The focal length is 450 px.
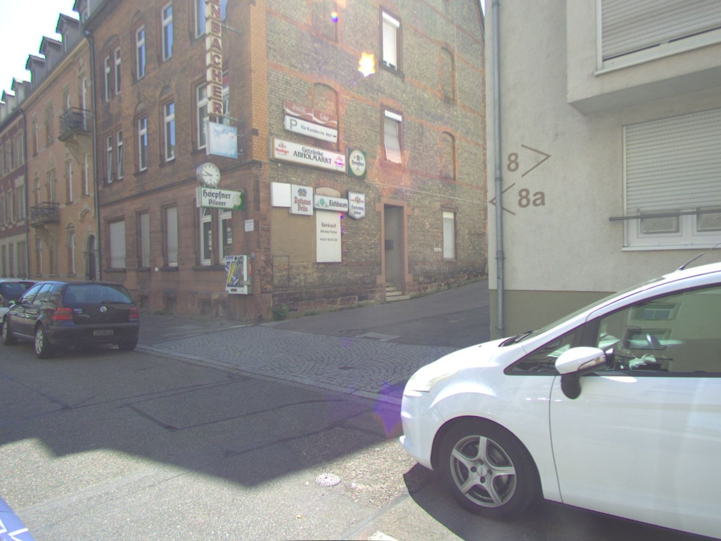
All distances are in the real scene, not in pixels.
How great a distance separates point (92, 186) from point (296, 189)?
12112mm

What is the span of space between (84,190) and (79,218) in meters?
1.27

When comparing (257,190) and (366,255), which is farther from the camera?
(366,255)

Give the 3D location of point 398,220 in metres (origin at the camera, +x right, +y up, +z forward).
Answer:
(1.42, 1.86, 17.30)

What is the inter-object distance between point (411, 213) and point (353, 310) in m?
4.91

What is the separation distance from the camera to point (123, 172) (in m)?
17.4

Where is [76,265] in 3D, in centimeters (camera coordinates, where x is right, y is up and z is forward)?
(-1383, 23, 2126)

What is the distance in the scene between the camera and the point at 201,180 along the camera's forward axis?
36.4 ft

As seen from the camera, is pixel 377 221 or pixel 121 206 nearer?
pixel 377 221

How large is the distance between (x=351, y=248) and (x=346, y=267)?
2.10 ft

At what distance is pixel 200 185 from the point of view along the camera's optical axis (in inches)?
535

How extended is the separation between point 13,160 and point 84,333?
29.3m

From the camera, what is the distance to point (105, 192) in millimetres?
18586

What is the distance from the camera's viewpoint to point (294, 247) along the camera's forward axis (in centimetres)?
1287

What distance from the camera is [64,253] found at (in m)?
22.4

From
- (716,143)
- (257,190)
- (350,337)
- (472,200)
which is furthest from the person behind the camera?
(472,200)

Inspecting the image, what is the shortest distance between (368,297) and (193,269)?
5763 millimetres

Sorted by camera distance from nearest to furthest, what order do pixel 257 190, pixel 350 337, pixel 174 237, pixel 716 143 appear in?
pixel 716 143 < pixel 350 337 < pixel 257 190 < pixel 174 237

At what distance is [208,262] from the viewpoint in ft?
45.4

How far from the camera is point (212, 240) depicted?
1556 cm

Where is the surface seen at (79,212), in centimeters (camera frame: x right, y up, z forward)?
(-1325, 265, 2053)

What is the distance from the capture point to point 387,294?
1643cm

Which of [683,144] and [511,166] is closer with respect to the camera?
[683,144]
